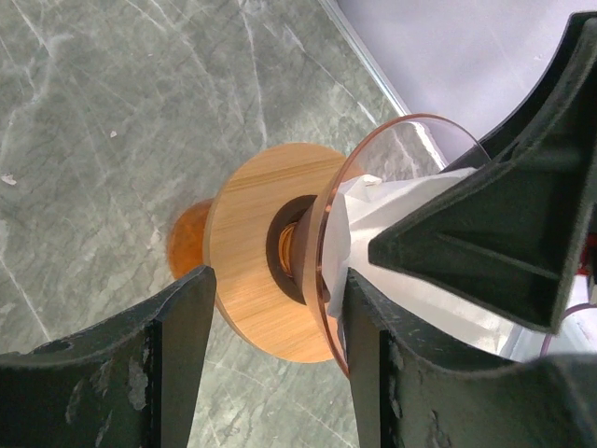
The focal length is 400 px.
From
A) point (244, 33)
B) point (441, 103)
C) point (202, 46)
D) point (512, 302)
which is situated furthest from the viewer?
point (441, 103)

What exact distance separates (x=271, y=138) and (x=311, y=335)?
0.721 ft

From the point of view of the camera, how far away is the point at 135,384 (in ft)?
0.245

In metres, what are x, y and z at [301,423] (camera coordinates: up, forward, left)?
(-0.181, 0.363, -0.003)

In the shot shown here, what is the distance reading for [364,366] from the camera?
0.326 ft

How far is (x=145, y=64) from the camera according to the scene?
325 mm

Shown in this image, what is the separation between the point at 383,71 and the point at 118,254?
36.5cm

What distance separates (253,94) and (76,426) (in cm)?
35.2

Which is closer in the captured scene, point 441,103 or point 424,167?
point 424,167

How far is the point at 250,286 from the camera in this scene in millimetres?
199

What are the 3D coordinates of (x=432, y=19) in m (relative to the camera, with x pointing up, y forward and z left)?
(0.218, 0.430, -0.143)

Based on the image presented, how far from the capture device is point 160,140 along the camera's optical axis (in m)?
0.325

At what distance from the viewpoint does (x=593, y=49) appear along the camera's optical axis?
4.18 inches

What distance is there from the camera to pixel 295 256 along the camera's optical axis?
0.207 meters

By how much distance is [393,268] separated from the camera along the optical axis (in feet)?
0.489

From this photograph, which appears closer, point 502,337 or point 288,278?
point 502,337

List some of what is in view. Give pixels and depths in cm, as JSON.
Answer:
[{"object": "white coffee filter", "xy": [384, 210], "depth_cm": 13.8}, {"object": "wooden collar", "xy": [248, 225], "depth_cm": 20.3}]

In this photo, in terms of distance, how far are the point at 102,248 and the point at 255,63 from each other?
0.710 ft
